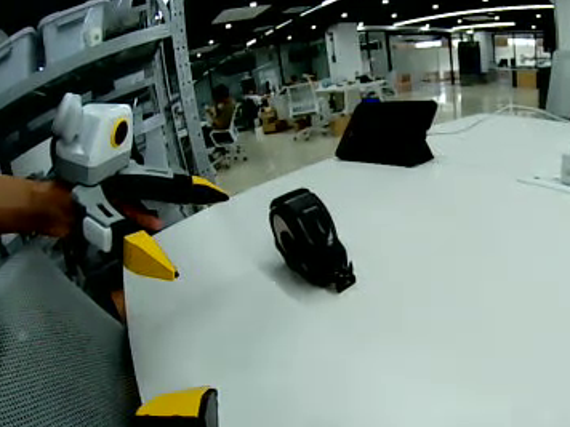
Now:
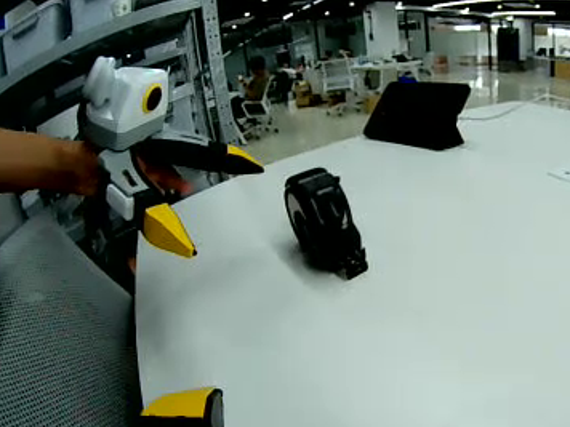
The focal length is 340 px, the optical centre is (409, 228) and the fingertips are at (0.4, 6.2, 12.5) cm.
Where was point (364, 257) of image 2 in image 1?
[351, 271]
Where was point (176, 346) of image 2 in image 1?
[171, 367]
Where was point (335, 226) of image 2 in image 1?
[322, 243]
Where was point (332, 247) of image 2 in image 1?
[319, 263]
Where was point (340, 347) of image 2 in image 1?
[336, 357]
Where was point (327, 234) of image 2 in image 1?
[314, 251]
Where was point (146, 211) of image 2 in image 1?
[125, 239]
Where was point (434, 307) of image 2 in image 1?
[422, 313]
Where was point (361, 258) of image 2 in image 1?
[348, 272]
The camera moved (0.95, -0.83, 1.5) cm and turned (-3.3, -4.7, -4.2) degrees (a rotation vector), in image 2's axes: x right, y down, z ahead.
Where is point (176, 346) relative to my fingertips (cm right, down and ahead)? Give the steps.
Same point in image 1: (171, 367)
Lens distortion: too large to triangulate
Depth ≈ 23.4 cm
Right of the camera ≈ -20.5 cm
Down from the camera ≈ 10.3 cm
From the fingertips = (right, down, depth) - fingertips = (-20.5, 10.3, 23.4) - (0.4, 6.2, 12.5) = (-20.9, 4.1, 10.9) cm
Between the fingers? no
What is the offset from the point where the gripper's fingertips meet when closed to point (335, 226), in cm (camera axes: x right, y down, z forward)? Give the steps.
Same point in image 1: (322, 243)
Lens distortion: too large to triangulate
Depth ≈ 30.0 cm
Right of the camera ≈ -6.7 cm
Down from the camera ≈ -0.2 cm
From the fingertips = (right, down, depth) - fingertips = (-6.7, -0.2, 30.0) - (0.4, 6.2, 12.5) = (-7.1, -6.4, 17.5) cm
Between the fingers? no
